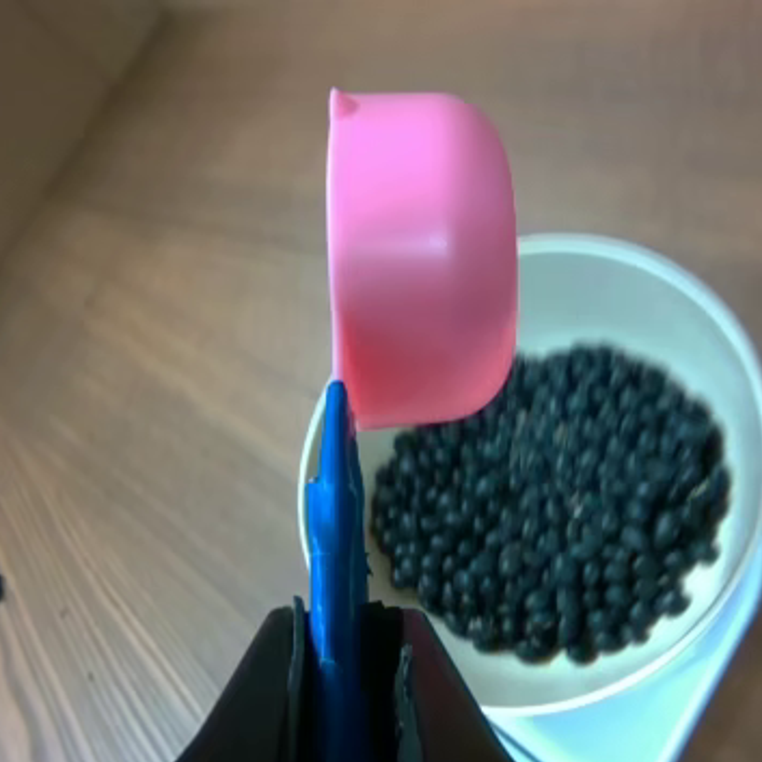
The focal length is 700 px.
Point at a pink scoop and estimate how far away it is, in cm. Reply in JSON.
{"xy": [419, 186], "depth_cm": 12.5}
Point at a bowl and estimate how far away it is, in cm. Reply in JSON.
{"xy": [607, 292], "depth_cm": 26.0}
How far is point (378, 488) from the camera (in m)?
0.304
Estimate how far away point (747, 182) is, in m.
0.339
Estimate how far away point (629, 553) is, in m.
0.251
